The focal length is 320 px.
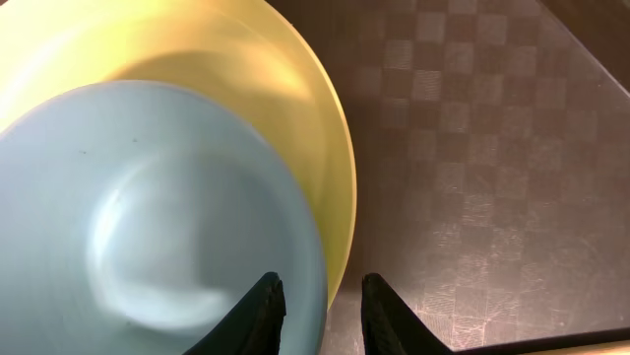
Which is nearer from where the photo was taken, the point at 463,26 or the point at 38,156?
the point at 38,156

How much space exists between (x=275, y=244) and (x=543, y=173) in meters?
0.112

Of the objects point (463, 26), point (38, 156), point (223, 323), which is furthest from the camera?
point (463, 26)

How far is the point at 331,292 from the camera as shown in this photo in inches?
4.21

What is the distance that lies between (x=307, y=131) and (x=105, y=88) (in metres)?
0.074

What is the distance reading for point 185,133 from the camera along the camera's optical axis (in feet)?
0.402

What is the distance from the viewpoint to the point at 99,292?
0.126m

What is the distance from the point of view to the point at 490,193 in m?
0.131

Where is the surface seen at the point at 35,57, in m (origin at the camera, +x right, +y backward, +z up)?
(-0.116, -0.130, 0.050)

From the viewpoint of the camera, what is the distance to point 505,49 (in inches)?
5.20

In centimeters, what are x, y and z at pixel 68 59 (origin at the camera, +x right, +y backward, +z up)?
(-10.4, -13.3, 5.0)

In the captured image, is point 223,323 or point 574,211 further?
point 574,211

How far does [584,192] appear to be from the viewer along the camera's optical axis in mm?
128

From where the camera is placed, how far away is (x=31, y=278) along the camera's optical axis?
0.118 m

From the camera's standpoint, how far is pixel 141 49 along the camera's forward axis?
0.436 ft

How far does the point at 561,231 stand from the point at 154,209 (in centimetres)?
16.5

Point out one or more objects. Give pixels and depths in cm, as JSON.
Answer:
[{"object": "yellow plate", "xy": [285, 89], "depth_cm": 12.2}, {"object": "pale blue dish", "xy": [148, 227], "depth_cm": 12.8}]

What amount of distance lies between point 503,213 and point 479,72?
59 millimetres
